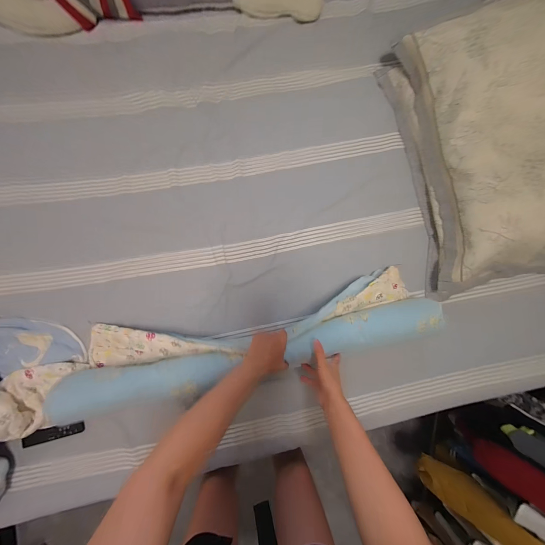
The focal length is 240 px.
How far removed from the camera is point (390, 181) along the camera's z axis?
2.275 ft

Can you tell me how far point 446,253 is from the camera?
64.2cm

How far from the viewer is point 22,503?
1.970ft

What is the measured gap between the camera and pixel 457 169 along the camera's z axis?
0.587 meters

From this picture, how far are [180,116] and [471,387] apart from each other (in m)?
1.115

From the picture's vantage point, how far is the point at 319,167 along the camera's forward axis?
68.3 centimetres

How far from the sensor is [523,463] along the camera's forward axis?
0.560 metres

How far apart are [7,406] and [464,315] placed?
123.9 cm

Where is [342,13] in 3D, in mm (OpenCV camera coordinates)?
(213, -788, 740)

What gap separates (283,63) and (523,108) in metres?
0.628

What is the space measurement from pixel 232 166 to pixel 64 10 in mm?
583

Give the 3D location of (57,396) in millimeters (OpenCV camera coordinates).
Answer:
(-434, 251, 491)

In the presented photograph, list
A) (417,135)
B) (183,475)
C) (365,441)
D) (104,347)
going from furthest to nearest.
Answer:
(417,135) > (104,347) > (365,441) > (183,475)

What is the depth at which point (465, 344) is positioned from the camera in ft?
2.617

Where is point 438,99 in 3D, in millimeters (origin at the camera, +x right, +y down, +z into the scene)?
(405, -423, 593)

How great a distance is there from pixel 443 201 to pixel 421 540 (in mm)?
670

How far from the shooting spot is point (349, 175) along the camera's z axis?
0.670 metres

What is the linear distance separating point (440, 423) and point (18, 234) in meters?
1.520

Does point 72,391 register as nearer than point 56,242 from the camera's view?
Yes

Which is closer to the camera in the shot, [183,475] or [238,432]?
[183,475]

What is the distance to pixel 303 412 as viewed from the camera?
0.651m

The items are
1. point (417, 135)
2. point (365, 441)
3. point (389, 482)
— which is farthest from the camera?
point (417, 135)

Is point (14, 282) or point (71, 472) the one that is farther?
point (71, 472)
